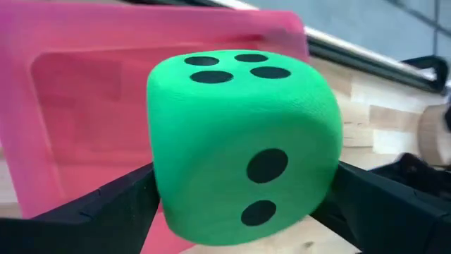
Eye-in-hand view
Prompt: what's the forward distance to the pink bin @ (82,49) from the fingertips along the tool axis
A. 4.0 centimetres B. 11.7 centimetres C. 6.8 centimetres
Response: B.

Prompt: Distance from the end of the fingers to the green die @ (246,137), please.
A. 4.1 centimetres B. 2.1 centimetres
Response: A.

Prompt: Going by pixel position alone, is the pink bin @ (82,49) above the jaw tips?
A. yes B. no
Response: A.

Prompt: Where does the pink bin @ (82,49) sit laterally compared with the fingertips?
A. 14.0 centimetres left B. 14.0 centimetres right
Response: A.

